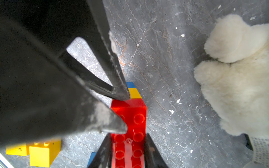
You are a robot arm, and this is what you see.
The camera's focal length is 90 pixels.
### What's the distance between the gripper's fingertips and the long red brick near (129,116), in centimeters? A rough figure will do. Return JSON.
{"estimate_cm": 3}

